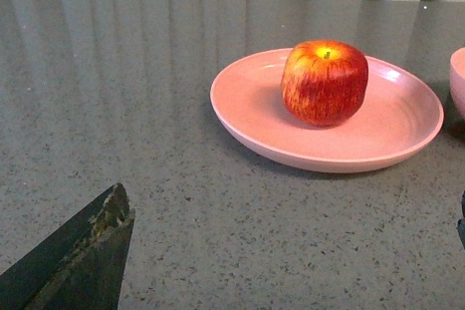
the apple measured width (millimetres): 66
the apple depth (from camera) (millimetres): 300
